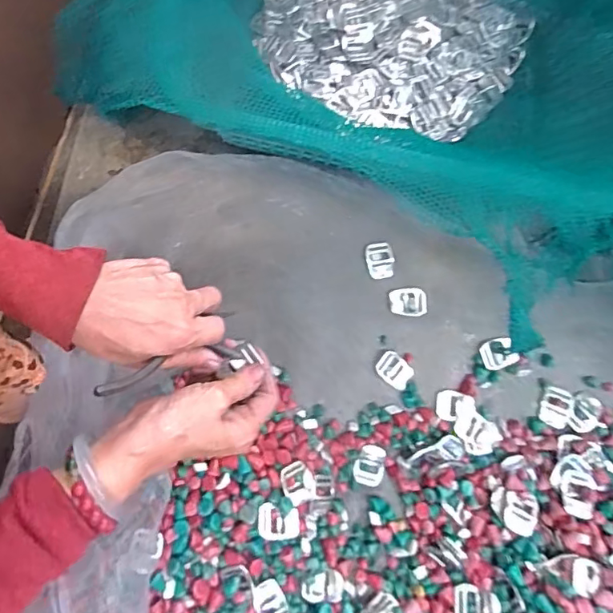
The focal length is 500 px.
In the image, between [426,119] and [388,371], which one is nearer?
[426,119]

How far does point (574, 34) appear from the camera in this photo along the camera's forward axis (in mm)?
534

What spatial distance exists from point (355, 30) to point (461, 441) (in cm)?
44.9

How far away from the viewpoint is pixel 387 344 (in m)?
0.567

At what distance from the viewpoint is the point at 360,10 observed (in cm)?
51.0

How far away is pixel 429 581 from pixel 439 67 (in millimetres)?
521

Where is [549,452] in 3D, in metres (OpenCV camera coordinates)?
(0.241, 0.137, 0.569)

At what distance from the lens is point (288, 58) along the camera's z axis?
49.9 centimetres

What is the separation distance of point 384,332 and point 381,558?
219 millimetres

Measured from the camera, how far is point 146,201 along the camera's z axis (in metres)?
0.499

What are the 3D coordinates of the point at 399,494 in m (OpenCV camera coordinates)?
(0.091, 0.182, 0.570)

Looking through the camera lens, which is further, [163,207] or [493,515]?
[493,515]

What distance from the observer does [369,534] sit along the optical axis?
561 millimetres

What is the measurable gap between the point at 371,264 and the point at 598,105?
276 mm

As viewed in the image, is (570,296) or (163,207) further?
(570,296)

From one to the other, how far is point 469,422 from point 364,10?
458mm

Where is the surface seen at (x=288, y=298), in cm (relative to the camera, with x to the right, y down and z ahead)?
(-2.1, -1.4, 54.3)

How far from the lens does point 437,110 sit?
51.1 cm

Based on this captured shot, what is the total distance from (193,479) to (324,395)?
0.509 ft

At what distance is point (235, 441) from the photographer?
378 mm

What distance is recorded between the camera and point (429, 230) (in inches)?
21.86
